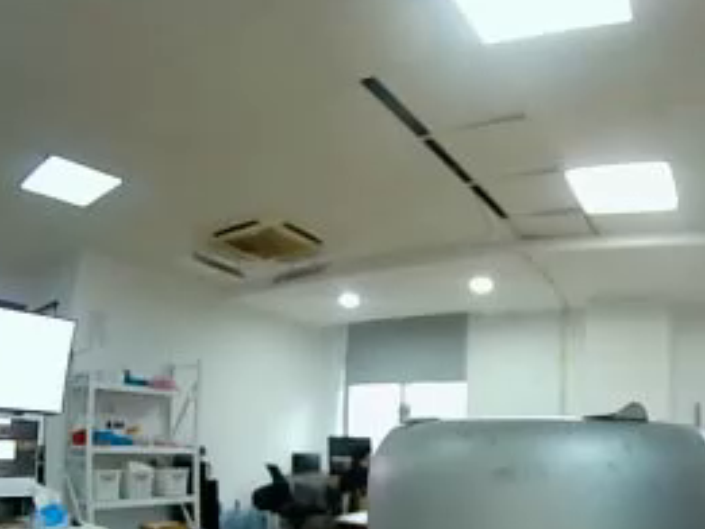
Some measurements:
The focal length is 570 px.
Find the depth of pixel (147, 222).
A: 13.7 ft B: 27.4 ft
A
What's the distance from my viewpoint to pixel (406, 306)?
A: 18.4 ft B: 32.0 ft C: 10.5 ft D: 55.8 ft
A
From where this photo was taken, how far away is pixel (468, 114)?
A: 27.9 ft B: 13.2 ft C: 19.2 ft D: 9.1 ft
D
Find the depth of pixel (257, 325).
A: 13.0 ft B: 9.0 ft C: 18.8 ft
C
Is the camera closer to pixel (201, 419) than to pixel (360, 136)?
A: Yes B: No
B
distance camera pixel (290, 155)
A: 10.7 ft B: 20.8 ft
A
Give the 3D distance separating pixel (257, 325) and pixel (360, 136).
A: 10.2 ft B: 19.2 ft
A
